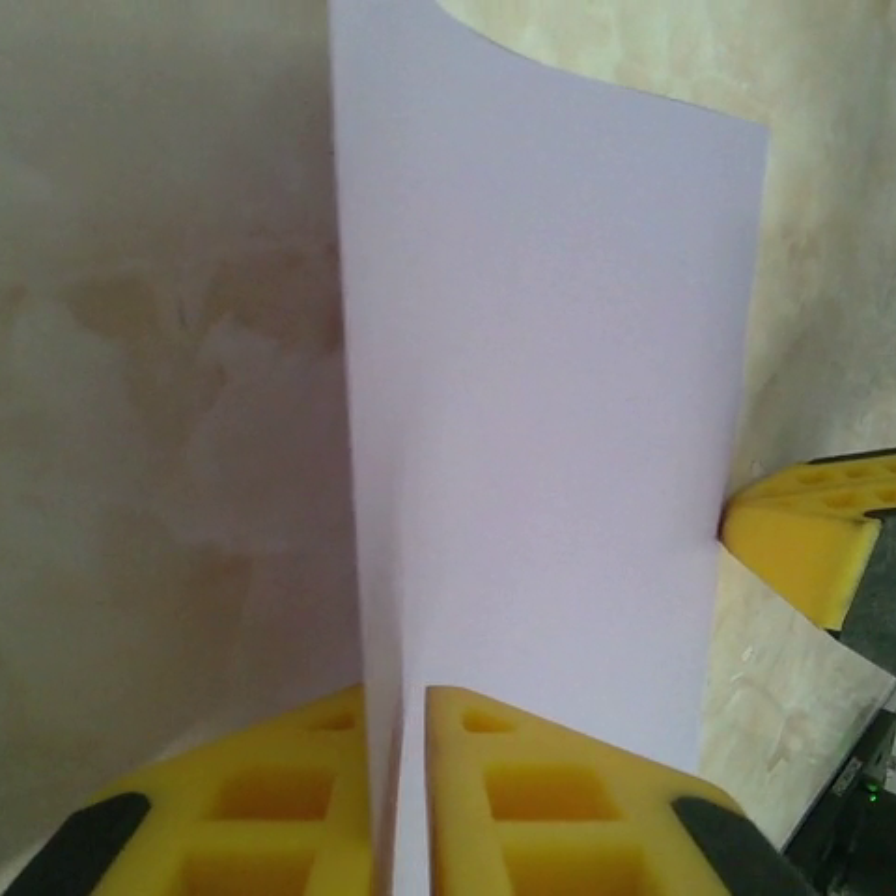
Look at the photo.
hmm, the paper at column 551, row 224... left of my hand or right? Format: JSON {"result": "right"}
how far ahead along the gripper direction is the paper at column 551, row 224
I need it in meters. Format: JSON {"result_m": 0.069}
